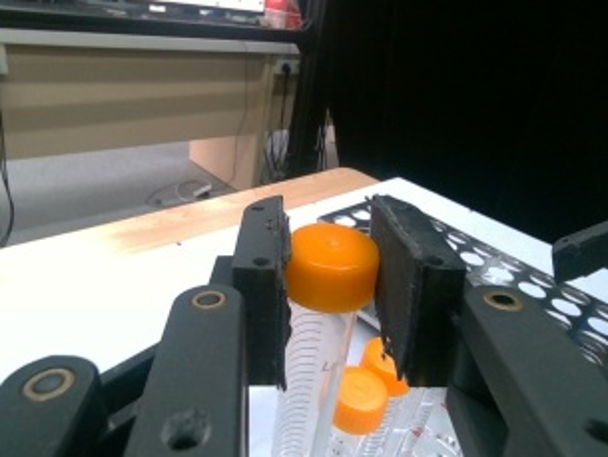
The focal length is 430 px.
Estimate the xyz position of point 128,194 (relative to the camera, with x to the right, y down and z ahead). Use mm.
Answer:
(-826, -160, 1994)

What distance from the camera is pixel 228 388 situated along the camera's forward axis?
0.052 m

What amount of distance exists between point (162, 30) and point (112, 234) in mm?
906

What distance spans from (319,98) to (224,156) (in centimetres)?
71.4

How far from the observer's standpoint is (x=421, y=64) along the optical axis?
50.94 inches

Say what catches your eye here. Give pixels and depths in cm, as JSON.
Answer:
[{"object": "orange screw cap", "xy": [331, 266], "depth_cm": 9.4}]

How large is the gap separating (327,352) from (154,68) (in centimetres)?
160.7

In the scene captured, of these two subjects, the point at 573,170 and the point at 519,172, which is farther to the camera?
the point at 519,172

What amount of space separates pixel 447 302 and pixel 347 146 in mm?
1564

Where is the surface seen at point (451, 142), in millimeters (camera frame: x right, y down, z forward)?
(425, -249, 1274)

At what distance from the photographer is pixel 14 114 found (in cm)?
127.6

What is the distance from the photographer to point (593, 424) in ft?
0.161

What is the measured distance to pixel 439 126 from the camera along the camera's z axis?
1.293m

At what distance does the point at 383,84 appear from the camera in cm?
141.5

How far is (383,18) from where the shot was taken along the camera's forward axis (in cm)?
135.6

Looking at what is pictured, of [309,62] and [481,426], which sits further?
[309,62]

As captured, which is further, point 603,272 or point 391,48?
point 391,48

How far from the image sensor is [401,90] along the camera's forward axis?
1.366 metres
